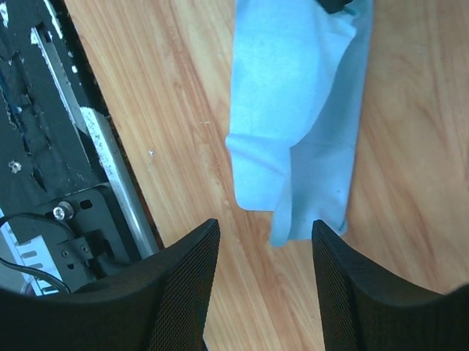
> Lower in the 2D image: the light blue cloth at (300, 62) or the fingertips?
the fingertips
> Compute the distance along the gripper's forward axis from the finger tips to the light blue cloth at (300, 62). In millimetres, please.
about 87 mm
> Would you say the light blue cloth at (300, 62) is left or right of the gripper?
right
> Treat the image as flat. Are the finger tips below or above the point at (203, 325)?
above
